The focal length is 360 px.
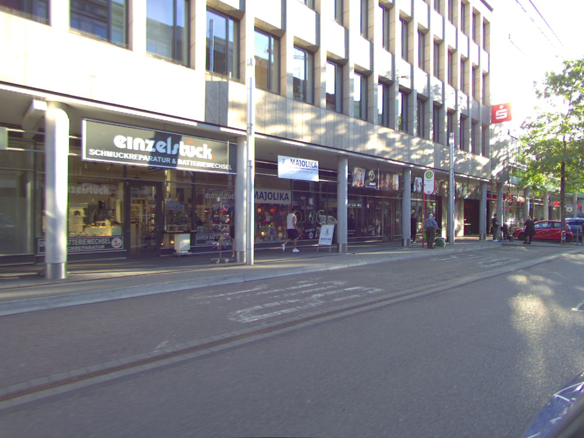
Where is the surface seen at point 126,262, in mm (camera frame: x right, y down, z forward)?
(-5010, 1265, 10748)

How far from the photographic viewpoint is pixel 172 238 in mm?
13294

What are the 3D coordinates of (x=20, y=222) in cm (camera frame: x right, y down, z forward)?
(-772, 10, 992)

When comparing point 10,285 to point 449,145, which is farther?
point 449,145

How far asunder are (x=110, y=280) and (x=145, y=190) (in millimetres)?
11868

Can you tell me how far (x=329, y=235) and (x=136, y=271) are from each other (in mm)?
8124

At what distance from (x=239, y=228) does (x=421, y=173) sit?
14.0 m

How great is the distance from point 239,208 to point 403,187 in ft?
32.6

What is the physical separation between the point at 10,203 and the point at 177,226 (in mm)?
5085

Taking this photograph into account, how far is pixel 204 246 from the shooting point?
45.8 ft

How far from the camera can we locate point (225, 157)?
10926 mm

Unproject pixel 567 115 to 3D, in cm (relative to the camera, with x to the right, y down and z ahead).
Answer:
(1638, -593, 2237)

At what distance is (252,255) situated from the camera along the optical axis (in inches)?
508

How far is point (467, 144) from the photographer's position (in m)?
22.9

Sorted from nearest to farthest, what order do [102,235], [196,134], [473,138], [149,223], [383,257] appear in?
1. [196,134]
2. [102,235]
3. [383,257]
4. [149,223]
5. [473,138]

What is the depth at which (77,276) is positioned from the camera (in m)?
7.99

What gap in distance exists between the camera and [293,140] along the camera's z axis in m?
12.4

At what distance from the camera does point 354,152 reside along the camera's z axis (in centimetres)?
1485

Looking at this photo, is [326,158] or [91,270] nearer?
[91,270]

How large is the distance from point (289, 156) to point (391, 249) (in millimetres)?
5872

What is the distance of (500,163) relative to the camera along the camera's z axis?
1031 inches

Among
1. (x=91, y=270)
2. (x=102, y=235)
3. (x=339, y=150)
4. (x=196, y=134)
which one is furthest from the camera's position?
(x=339, y=150)

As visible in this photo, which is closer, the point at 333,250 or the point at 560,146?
the point at 333,250
